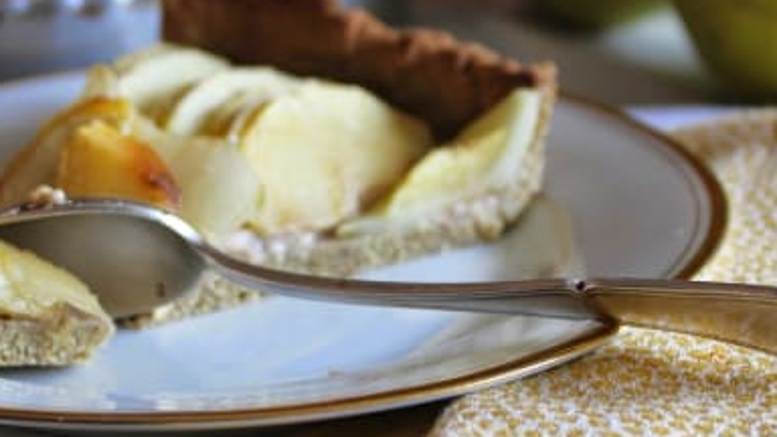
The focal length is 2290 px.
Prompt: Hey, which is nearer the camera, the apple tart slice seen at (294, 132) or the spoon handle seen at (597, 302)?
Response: the spoon handle

